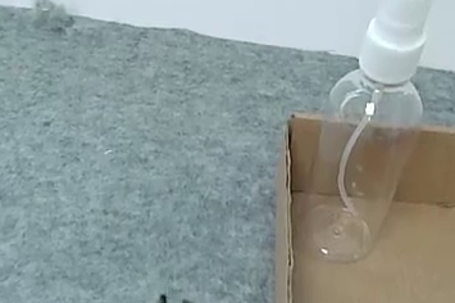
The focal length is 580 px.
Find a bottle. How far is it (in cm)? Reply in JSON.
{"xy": [377, 99], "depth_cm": 24.2}
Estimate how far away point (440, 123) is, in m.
0.401
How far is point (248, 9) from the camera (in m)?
0.436
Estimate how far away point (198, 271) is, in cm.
29.9
